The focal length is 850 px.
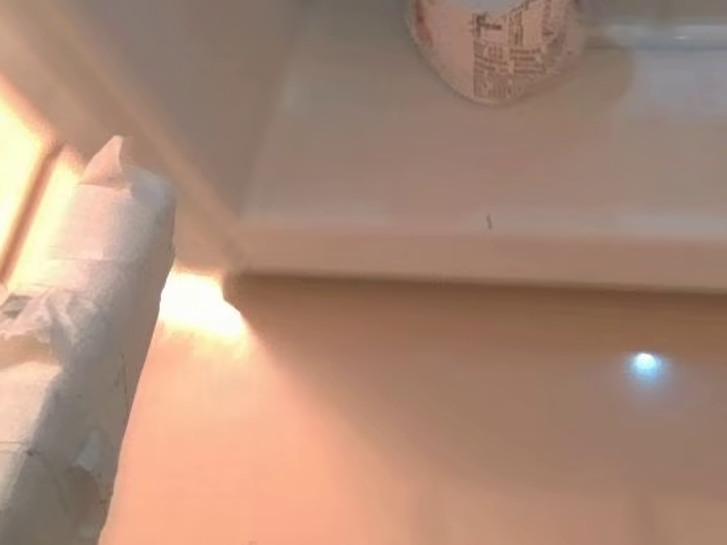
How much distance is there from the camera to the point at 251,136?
0.246 m

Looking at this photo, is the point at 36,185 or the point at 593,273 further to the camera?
the point at 36,185

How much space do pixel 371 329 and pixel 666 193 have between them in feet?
0.347

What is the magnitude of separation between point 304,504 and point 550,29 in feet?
0.521

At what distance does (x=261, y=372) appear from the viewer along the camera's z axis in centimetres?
28.7

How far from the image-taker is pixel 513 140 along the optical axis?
0.788ft

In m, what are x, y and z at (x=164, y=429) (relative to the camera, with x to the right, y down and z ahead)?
(-0.066, 0.052, 0.288)

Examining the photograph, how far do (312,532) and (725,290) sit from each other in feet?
0.470

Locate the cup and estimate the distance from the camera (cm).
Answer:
(499, 38), 22.0 cm

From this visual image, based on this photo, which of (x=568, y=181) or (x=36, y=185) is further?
(x=36, y=185)

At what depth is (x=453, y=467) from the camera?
26.2cm

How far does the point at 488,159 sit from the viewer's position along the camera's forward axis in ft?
0.787

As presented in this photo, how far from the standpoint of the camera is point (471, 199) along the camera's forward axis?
0.778 feet

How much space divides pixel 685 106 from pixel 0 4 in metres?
0.173

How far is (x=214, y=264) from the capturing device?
0.936ft

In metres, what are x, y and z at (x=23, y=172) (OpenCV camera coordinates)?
(-0.131, -0.039, 0.337)

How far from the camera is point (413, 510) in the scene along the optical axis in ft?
0.853

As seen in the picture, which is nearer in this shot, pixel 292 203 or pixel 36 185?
pixel 292 203
